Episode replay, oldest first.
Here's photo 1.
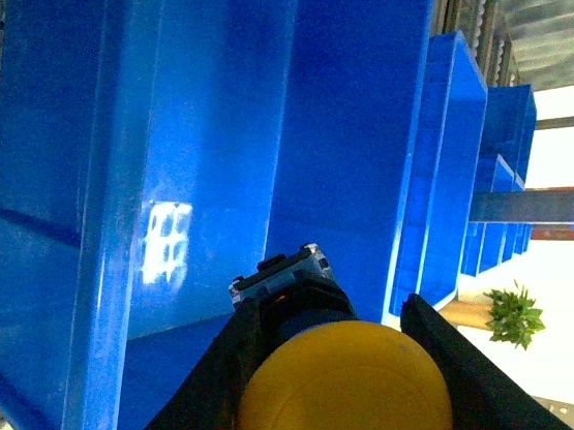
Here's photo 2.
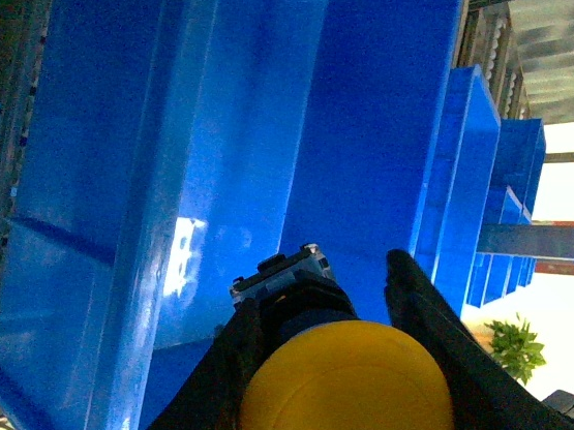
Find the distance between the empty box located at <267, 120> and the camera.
43.9 centimeters

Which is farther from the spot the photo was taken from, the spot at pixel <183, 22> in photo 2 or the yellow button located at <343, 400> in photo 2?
the spot at pixel <183, 22> in photo 2

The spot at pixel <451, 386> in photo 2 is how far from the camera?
6.9 centimeters

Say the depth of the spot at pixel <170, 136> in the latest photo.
15.1 centimeters

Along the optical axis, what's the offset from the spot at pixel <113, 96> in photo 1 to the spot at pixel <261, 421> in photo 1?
-7.6 centimeters

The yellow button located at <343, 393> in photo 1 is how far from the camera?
6.9 centimeters

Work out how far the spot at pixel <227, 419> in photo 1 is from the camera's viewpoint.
6.6 centimeters

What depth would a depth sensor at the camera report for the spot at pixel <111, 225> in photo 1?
14.8 centimeters

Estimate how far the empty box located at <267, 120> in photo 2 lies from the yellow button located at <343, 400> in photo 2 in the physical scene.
39.5 centimeters

